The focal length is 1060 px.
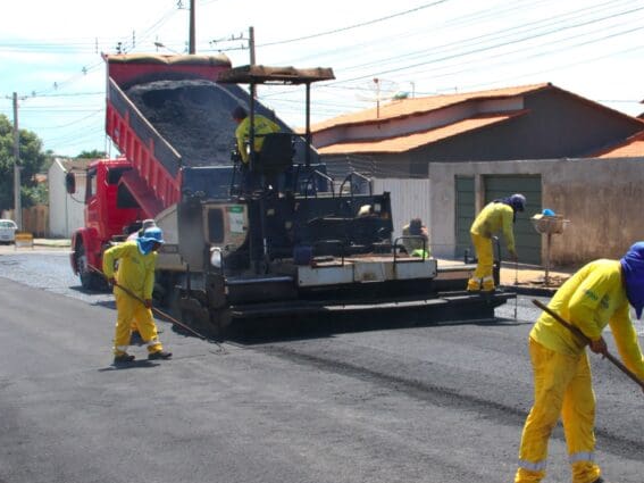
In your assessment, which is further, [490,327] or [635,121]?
[635,121]

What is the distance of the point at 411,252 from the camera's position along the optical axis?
566 inches

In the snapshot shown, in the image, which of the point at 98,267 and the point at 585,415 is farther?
the point at 98,267

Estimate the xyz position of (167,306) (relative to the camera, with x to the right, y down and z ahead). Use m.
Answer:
(-2.23, 0.94, 15.59)

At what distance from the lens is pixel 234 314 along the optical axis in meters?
11.9

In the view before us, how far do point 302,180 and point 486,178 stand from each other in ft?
33.7

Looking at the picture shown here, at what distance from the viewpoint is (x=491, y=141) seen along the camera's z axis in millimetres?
31321

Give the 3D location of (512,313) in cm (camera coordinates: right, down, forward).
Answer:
(259, 97, 1423)

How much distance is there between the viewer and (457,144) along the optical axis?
3056 centimetres

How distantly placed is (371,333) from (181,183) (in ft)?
14.1

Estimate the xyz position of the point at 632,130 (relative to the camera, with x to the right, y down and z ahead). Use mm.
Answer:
(10685, -3849, 35793)

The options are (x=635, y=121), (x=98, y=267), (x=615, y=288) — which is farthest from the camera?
(x=635, y=121)

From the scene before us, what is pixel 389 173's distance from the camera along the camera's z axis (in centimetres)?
3008

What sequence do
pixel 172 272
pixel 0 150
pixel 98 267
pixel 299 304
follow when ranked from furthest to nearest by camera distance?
1. pixel 0 150
2. pixel 98 267
3. pixel 172 272
4. pixel 299 304

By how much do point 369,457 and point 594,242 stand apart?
1463 cm

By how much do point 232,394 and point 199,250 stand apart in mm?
5195

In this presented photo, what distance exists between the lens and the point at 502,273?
68.1 feet

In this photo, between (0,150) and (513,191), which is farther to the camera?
(0,150)

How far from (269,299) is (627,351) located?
6953 millimetres

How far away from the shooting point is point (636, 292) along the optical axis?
555cm

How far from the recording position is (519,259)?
75.0 feet

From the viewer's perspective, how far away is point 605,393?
8344 millimetres

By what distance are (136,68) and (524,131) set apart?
55.3 ft
